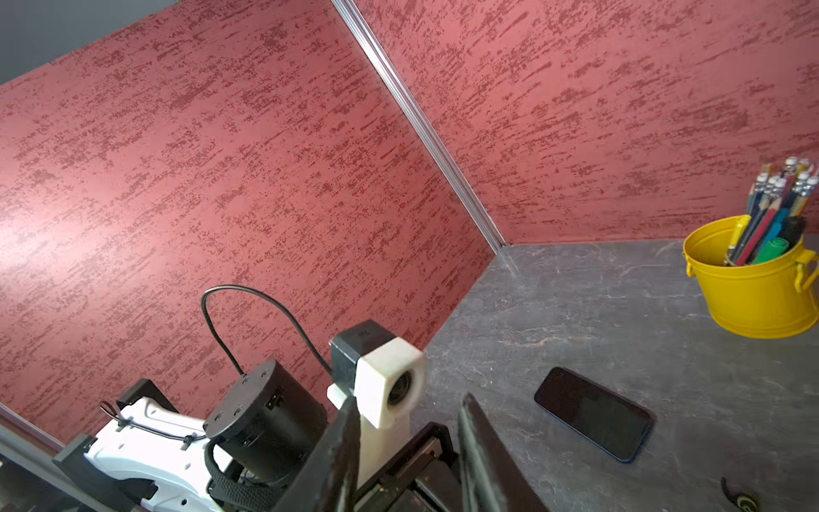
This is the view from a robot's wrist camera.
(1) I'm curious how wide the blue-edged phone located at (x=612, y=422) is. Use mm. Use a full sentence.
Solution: The span of the blue-edged phone located at (x=612, y=422) from edge to edge is 72 mm.
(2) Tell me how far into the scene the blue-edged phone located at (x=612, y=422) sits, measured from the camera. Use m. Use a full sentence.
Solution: The camera is separated from the blue-edged phone located at (x=612, y=422) by 0.388 m.
